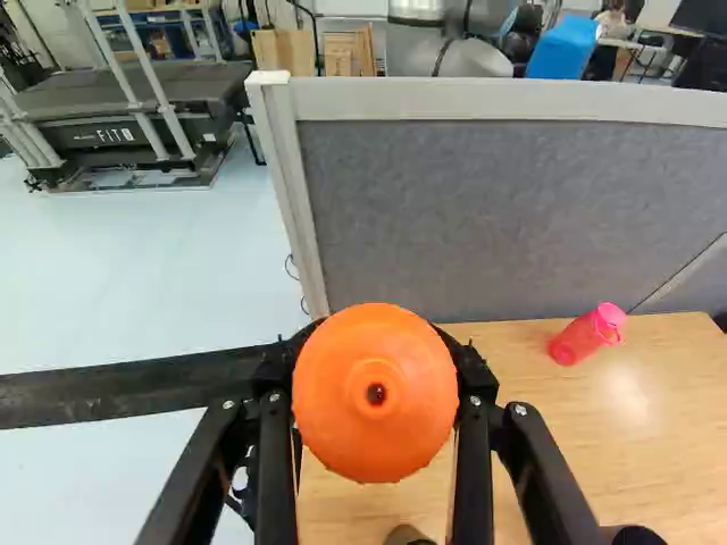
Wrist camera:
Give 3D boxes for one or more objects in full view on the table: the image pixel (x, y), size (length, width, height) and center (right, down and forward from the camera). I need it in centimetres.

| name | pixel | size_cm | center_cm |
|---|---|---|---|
| pink bottle | [599, 327] | [6.9, 6.0, 16.7] | [44.0, 14.3, 52.8] |

